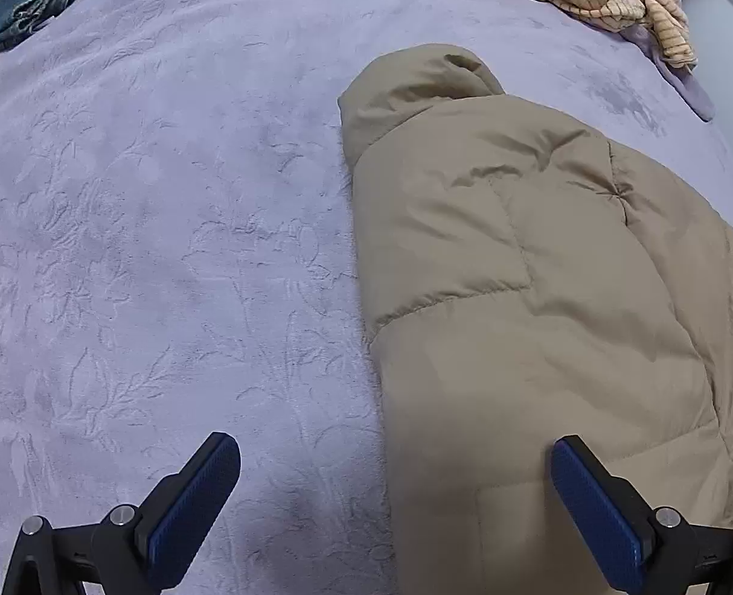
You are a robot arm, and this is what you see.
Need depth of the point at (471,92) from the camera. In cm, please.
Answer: 19.8
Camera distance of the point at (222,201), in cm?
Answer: 25.9
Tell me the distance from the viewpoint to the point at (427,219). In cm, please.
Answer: 16.7
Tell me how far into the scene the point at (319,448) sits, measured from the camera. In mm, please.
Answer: 219
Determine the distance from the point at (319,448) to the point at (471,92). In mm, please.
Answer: 242
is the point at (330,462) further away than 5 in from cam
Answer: yes
